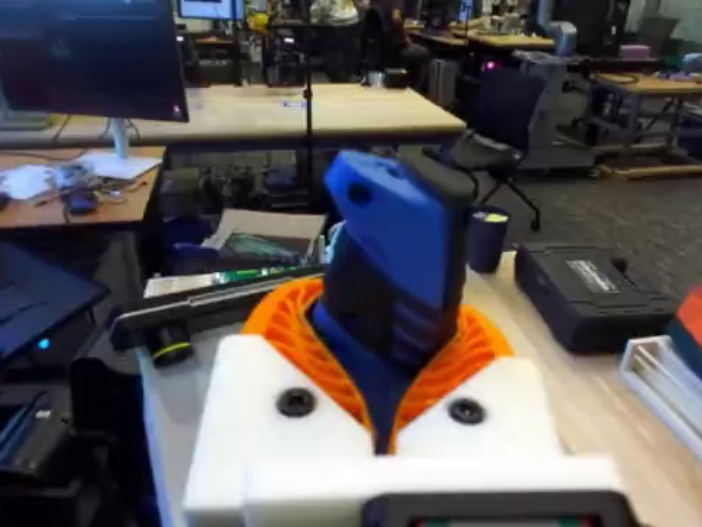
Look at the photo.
Prompt: Which is farther from the spot the photo was taken from, the spot at pixel column 22, row 249 or the spot at pixel column 271, row 40?
Response: The spot at pixel column 271, row 40

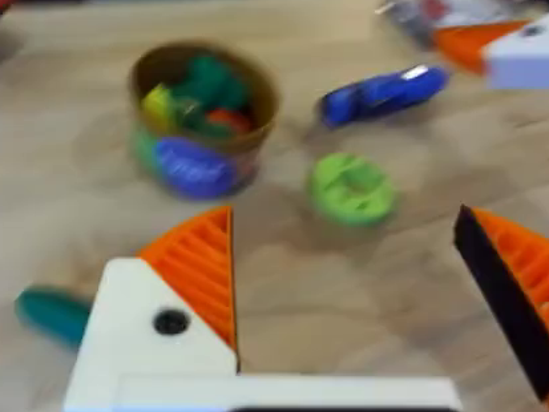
Prompt: Which is farther from the spot the photo was taken from, the spot at pixel column 37, row 384 or the spot at pixel column 367, row 274?
Response: The spot at pixel column 367, row 274

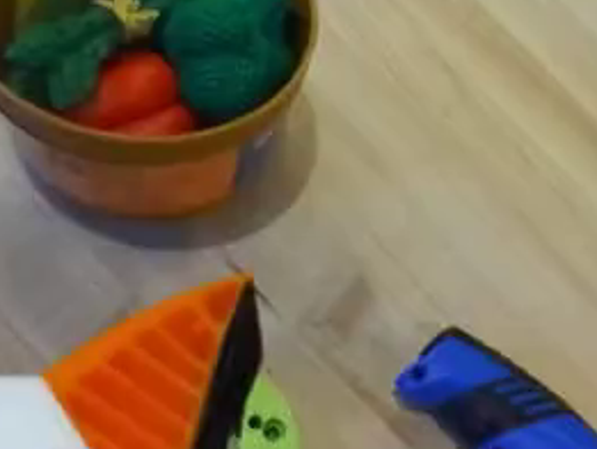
Prompt: Which is farther from the spot the photo was taken from, the spot at pixel column 62, row 243 or the spot at pixel column 156, row 337?
Response: The spot at pixel column 62, row 243

